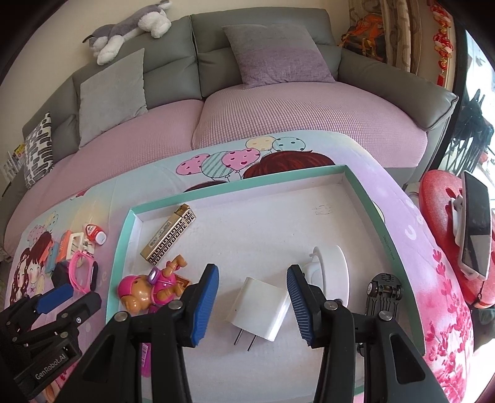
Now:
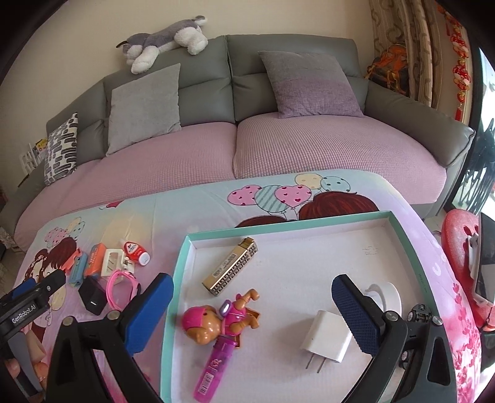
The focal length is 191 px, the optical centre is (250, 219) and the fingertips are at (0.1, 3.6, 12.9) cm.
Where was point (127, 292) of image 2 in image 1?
[88, 272]
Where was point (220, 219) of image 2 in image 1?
[167, 191]
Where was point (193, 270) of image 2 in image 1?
[139, 242]
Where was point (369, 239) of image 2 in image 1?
[321, 197]
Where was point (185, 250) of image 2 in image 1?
[128, 224]
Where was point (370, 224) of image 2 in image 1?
[322, 181]
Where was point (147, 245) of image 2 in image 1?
[104, 225]
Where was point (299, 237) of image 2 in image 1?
[238, 199]
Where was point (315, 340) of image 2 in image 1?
[239, 312]
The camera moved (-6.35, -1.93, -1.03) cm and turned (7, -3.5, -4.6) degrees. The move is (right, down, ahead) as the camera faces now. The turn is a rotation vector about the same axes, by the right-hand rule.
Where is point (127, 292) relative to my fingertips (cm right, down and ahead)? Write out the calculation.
Match in image 1: (88, 272)
Lens distortion: too large to triangulate
Depth ≈ 21.6 cm
Right of the camera ≈ -17.6 cm
Down from the camera ≈ 10.5 cm
Offset = (right, down, depth) - fingertips = (-17.6, 10.5, 21.6) - (0.1, 3.6, 12.9) = (-17.7, 6.9, 8.7) cm
Would the fingertips close on that exact spot? no
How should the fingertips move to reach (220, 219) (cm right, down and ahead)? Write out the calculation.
Match in image 1: (167, 191)
Lens distortion: too large to triangulate
Depth ≈ 29.5 cm
Right of the camera = (x - centre x) × depth / focal length = (220 - 250) × 29.5 / 191 = -4.6 cm
Down from the camera = (y - centre y) × depth / focal length = (219 - 219) × 29.5 / 191 = 0.0 cm
Offset = (right, down, depth) - fingertips = (-4.6, 0.0, 29.5) - (0.1, 3.6, 12.9) = (-4.7, -3.6, 16.6) cm
Would the fingertips close on that exact spot? no
